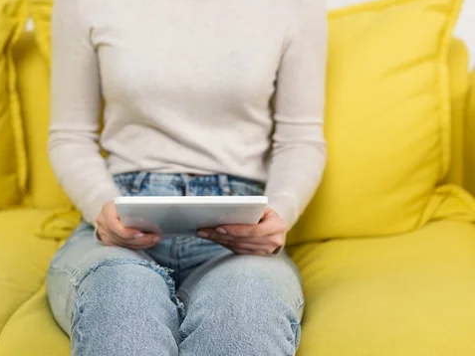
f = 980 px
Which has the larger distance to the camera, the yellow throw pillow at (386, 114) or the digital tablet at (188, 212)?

yellow throw pillow

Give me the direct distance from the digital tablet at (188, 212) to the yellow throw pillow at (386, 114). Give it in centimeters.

58.3

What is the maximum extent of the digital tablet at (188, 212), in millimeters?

224

